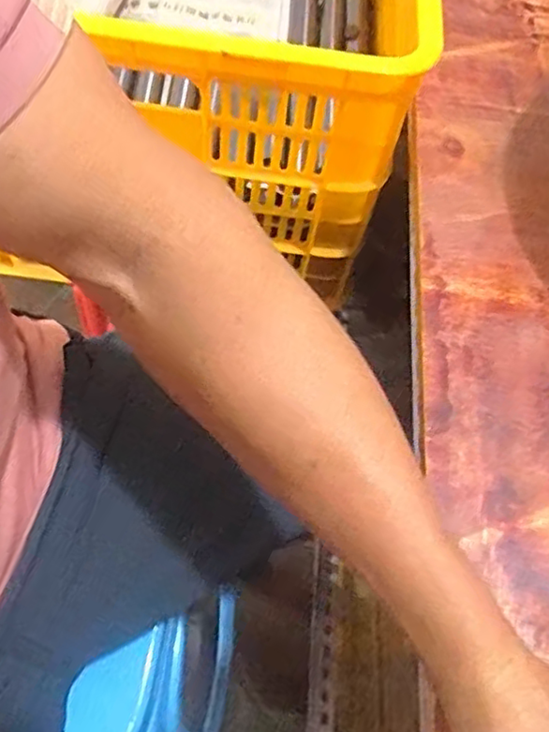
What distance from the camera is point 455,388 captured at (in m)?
0.380

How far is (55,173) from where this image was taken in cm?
23.8

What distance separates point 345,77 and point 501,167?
0.128 m

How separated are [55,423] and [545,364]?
31.2 centimetres

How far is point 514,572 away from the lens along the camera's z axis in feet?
1.097

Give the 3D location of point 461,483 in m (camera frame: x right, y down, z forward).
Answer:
(0.105, 0.066, 0.355)

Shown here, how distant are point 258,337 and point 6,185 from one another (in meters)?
0.111

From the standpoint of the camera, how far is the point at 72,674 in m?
0.416

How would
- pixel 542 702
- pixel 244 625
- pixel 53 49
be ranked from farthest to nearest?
pixel 244 625
pixel 542 702
pixel 53 49

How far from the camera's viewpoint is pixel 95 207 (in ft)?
0.816

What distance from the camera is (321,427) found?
0.269 meters

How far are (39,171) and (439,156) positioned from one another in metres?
0.315

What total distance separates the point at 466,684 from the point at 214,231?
21.1cm

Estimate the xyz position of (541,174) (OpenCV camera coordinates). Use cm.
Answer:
(19.1, -13.6, 45.3)

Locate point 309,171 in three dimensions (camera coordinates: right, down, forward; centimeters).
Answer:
(3.0, -15.8, 52.3)

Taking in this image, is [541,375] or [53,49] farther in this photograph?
[541,375]

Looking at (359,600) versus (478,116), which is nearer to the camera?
(478,116)

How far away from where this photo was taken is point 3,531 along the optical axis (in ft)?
1.236

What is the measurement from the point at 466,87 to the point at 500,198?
0.371 ft

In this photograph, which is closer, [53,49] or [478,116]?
[53,49]

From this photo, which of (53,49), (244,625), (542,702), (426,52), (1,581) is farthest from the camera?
(244,625)

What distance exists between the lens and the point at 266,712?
0.867 meters

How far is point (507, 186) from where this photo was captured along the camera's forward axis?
45.0 cm
